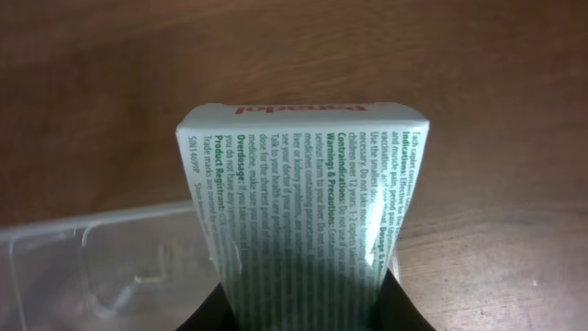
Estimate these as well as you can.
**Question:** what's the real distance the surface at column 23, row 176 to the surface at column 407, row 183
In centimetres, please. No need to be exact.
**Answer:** 41

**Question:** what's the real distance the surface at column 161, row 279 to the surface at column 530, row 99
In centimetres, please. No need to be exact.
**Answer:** 42

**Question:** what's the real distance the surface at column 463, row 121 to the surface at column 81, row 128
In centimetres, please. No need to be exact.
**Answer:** 39

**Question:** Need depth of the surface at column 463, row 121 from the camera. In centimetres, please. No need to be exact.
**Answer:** 29

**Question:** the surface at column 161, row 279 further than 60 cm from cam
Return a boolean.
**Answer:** false

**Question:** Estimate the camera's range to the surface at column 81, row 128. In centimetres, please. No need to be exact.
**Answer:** 32

